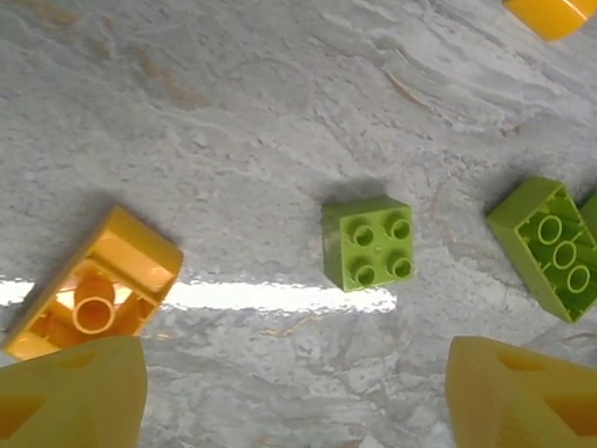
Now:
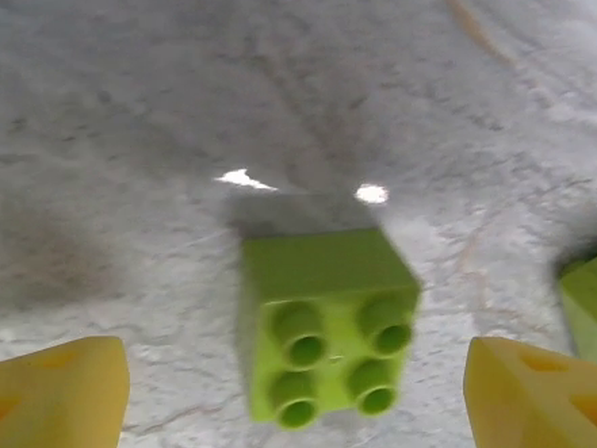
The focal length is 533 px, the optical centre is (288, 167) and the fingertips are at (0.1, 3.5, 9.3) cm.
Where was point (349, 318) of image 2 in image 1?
[382, 225]
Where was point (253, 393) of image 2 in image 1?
[343, 273]
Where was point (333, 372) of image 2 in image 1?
[378, 258]
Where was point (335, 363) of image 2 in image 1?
[378, 253]
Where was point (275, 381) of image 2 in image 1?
[352, 263]
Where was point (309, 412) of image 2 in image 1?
[371, 274]
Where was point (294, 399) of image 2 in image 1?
[363, 266]
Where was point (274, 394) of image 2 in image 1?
[353, 270]
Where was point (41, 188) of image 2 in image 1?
[234, 186]
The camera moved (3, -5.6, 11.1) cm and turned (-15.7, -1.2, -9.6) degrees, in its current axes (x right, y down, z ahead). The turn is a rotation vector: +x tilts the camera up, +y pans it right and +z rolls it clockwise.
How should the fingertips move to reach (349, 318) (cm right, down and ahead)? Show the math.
In image 1: (382, 225)
Lens distortion: small
Corrected for the turn = (382, 225) rotated by (15.7, 1.2, 9.6) degrees = (395, 95)
Parallax in y = 95 − 318 = -223 px
Pixels from centre = 95 − 167 = -72 px
Depth = (focal length × move down − pixels from centre × move ahead) ÷ parallax = (533 × (-5.6) − (-72) × 11.1) ÷ (-223) = (-2984.8 − (-799.2)) ÷ (-223) = -2185.6 ÷ (-223) = 9.8 cm
Right of the camera = (x − centre x) × depth ÷ focal length = (349 − 288) × 9.8 ÷ 533 = 1.1 cm
Down from the camera = (y − centre y) × depth ÷ focal length = (318 − 167) × 9.8 ÷ 533 = 2.8 cm
Offset = (right, down, depth) − fingertips = (1.1, 2.8, 9.8) − (0.1, 3.5, 9.3) = (1.0, -0.7, 0.5) cm
Would the fingertips close on that exact spot? maybe
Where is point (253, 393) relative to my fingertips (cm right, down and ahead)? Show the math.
In image 1: (343, 273)
Lens distortion: small
Corrected for the turn = (343, 273) rotated by (15.7, 1.2, 9.6) degrees = (347, 135)
Parallax in y = 135 − 393 = -258 px
Pixels from centre = 135 − 167 = -32 px
Depth = (focal length × move down − pixels from centre × move ahead) ÷ parallax = (533 × (-5.6) − (-32) × 11.1) ÷ (-258) = (-2984.8 − (-355.2)) ÷ (-258) = -2629.6 ÷ (-258) = 10.2 cm
Right of the camera = (x − centre x) × depth ÷ focal length = (253 − 288) × 10.2 ÷ 533 = -0.7 cm
Down from the camera = (y − centre y) × depth ÷ focal length = (393 − 167) × 10.2 ÷ 533 = 4.3 cm
Offset = (right, down, depth) − fingertips = (-0.7, 4.3, 10.2) − (0.1, 3.5, 9.3) = (-0.8, 0.8, 0.9) cm
Would the fingertips close on that exact spot? maybe
